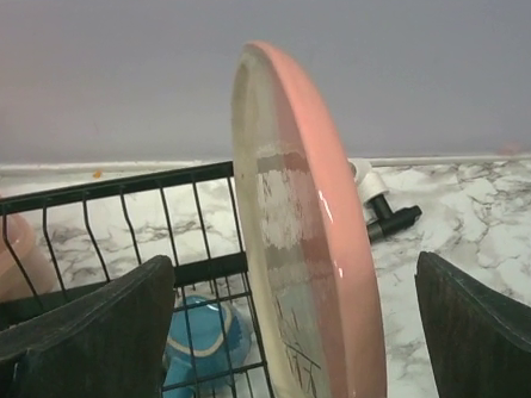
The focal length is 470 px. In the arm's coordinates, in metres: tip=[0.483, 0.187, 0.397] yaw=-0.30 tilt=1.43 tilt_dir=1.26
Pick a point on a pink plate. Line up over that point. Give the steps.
Pink plate: pixel (340, 389)
Spot straight below the gripper: (285, 361)
Offset right in the picture ≈ 0.015 m
Offset up in the picture ≈ -0.035 m
Picture right, in the arm's axes = (cos(yaw), sin(yaw)) = (cos(-0.30), sin(-0.30)) = (0.955, -0.296)
Picture up, in the arm's axes = (-sin(yaw), cos(yaw)) = (0.296, 0.955)
Move = offset right · picture right + offset up · picture up = 0.015 · (0.955, -0.296) + (-0.035) · (0.296, 0.955) = (0.004, -0.038) m
Target = tip + move = (0.483, 0.187) + (0.004, -0.038) = (0.487, 0.149) m
Distance to move = √(0.004² + (-0.038)²) = 0.038 m
Lined up before the move (within 0.02 m)? 0.038 ≥ 0.02, so no
